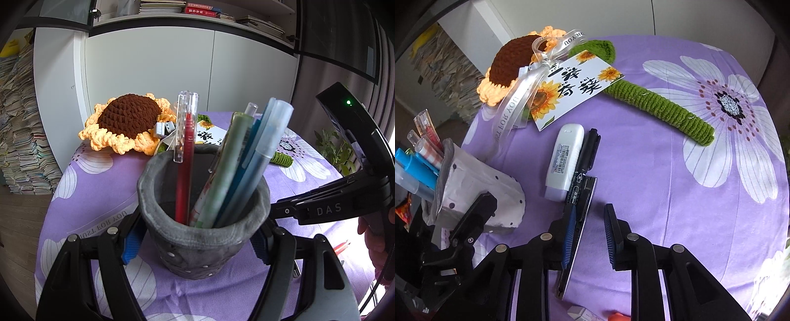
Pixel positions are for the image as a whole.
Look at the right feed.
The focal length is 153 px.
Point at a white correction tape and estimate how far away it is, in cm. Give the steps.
Location: (564, 160)
Endpoints: (553, 200), (574, 123)
Size in pixels = sqrt((574 - 553)^2 + (200 - 123)^2) = 80 px
Real size: about 7.5 cm
Distance = focal length * real size / size in pixels = 153 * 7.5 / 80 = 14.3 cm
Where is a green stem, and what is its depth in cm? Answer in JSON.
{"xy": [666, 106], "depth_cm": 12.3}
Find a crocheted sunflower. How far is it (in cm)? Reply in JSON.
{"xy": [510, 64], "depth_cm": 17.8}
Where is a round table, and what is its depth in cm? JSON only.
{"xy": [691, 197], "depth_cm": 11.0}
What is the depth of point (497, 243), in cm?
14.0
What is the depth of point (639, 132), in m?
0.144
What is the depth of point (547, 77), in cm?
16.6
